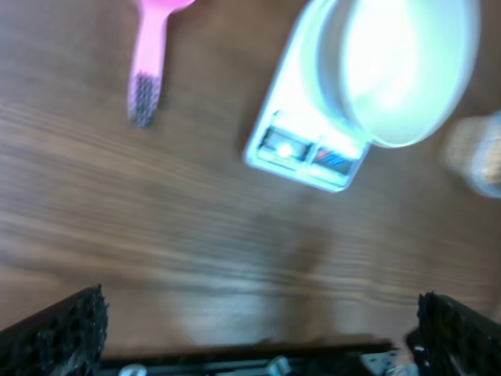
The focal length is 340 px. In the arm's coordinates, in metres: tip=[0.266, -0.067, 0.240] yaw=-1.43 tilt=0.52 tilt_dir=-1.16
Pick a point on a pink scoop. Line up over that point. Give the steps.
Pink scoop: pixel (143, 84)
Going straight down, the gripper lands at: (134, 144)
Error right in the picture ≈ 0.008 m
Error up in the picture ≈ 0.054 m
Picture right, in the arm's axes = (cos(yaw), sin(yaw)) = (cos(-1.43), sin(-1.43)) = (0.140, -0.990)
Picture up, in the arm's axes = (-sin(yaw), cos(yaw)) = (0.990, 0.140)
Move = error right × picture right + error up × picture up = 0.008 × (0.140, -0.990) + 0.054 × (0.990, 0.140) = (0.055, 0.000) m
Goal = tip + move = (0.266, -0.067) + (0.055, 0.000) = (0.321, -0.067) m
Distance to move = √(0.055² + 0.000²) = 0.055 m
Lined up already (within 0.02 m)? 0.055 ≥ 0.02, so no
